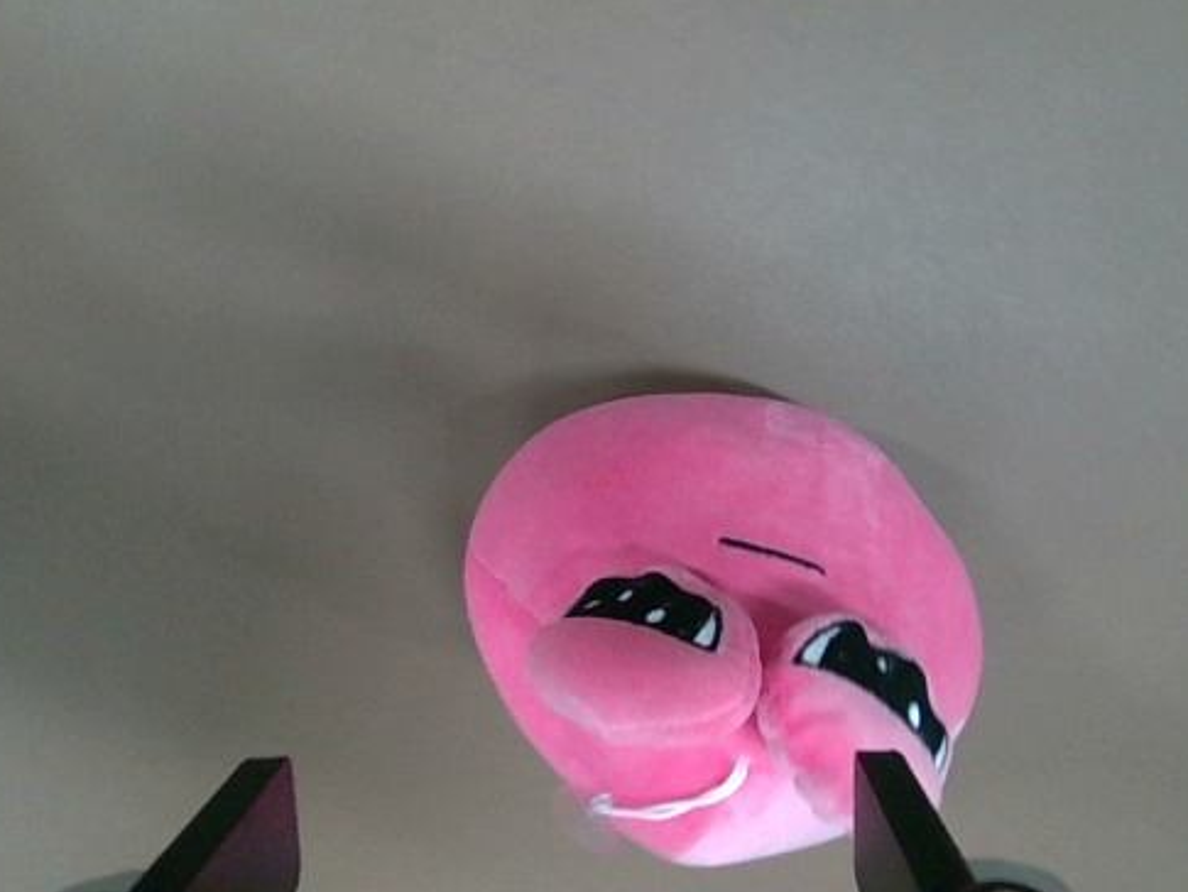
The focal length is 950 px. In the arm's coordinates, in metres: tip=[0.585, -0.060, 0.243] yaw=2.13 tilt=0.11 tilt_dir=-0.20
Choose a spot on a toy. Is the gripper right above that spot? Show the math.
Toy: at (716, 618)
Going straight down, the gripper lands at: (622, 570)
Offset right in the picture ≈ 0.026 m
Offset up in the picture ≈ -0.007 m
Picture right, in the arm's axes = (cos(yaw), sin(yaw)) = (cos(2.13), sin(2.13)) = (-0.531, 0.848)
Picture up, in the arm's axes = (-sin(yaw), cos(yaw)) = (-0.848, -0.531)
Move = offset right × picture right + offset up × picture up = 0.026 × (-0.531, 0.848) + (-0.007) × (-0.848, -0.531) = (-0.008, 0.026) m
Goal = tip + move = (0.585, -0.060) + (-0.008, 0.026) = (0.577, -0.034) m
Distance to move = √((-0.008)² + 0.026²) = 0.027 m
Lined up (within 0.02 m)? 0.027 ≥ 0.02, so no
